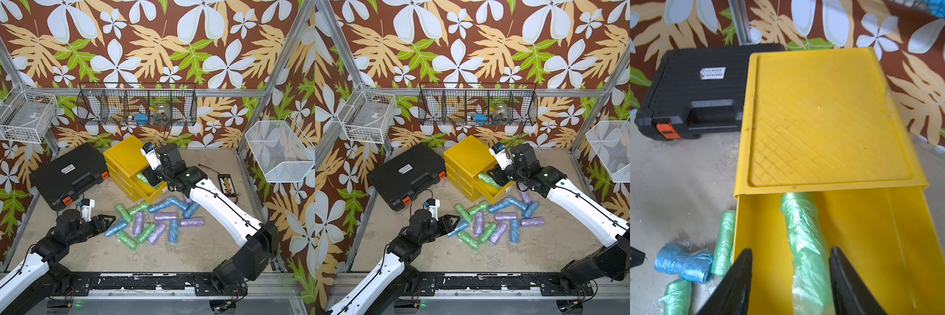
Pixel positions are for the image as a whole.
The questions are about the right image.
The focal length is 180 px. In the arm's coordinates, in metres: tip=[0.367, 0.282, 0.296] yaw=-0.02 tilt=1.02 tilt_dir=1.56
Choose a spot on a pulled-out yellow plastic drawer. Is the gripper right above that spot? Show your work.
Pulled-out yellow plastic drawer: pixel (893, 245)
Where the gripper would land: (793, 265)
Error right in the picture ≈ 0.118 m
Error up in the picture ≈ 0.020 m
Picture right, in the arm's axes = (cos(yaw), sin(yaw)) = (cos(-0.02), sin(-0.02)) = (1.000, -0.020)
Picture up, in the arm's axes = (-sin(yaw), cos(yaw)) = (0.020, 1.000)
Move = error right · picture right + error up · picture up = 0.118 · (1.000, -0.020) + 0.020 · (0.020, 1.000) = (0.118, 0.018) m
Target = tip + move = (0.367, 0.282) + (0.118, 0.018) = (0.485, 0.300) m
Length of the move = √(0.118² + 0.018²) = 0.119 m
Lined up (within 0.02 m)? 0.119 ≥ 0.02, so no
